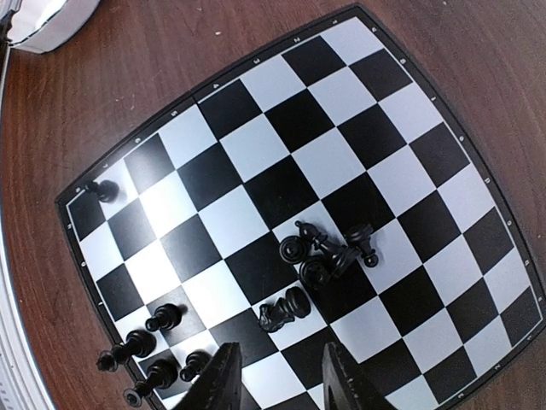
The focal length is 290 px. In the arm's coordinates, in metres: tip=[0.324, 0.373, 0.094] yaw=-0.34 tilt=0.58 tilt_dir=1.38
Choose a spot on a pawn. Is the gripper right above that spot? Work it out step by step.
Pawn: at (167, 315)
Spot straight below the gripper: (291, 322)
Offset right in the picture ≈ -0.074 m
Offset up in the picture ≈ -0.001 m
Picture right, in the arm's axes = (cos(yaw), sin(yaw)) = (cos(-0.34), sin(-0.34)) = (0.943, -0.333)
Picture up, in the arm's axes = (-sin(yaw), cos(yaw)) = (0.333, 0.943)
Move = offset right * picture right + offset up * picture up = -0.074 * (0.943, -0.333) + (-0.001) * (0.333, 0.943) = (-0.070, 0.024) m
Target = tip + move = (0.324, 0.373) + (-0.070, 0.024) = (0.254, 0.397) m
Length of the move = sqrt((-0.070)^2 + 0.024^2) = 0.074 m
Lined up (within 0.02 m)? 0.074 >= 0.02, so no
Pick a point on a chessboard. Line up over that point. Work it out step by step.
Chessboard: at (325, 130)
Spot straight below the gripper: (291, 322)
Offset right in the picture ≈ 0.021 m
Offset up in the picture ≈ 0.107 m
Picture right, in the arm's axes = (cos(yaw), sin(yaw)) = (cos(-0.34), sin(-0.34)) = (0.943, -0.333)
Picture up, in the arm's axes = (-sin(yaw), cos(yaw)) = (0.333, 0.943)
Move = offset right * picture right + offset up * picture up = 0.021 * (0.943, -0.333) + 0.107 * (0.333, 0.943) = (0.055, 0.094) m
Target = tip + move = (0.324, 0.373) + (0.055, 0.094) = (0.379, 0.467) m
Length of the move = sqrt(0.055^2 + 0.094^2) = 0.109 m
Lined up already (within 0.02 m)? 0.109 >= 0.02, so no
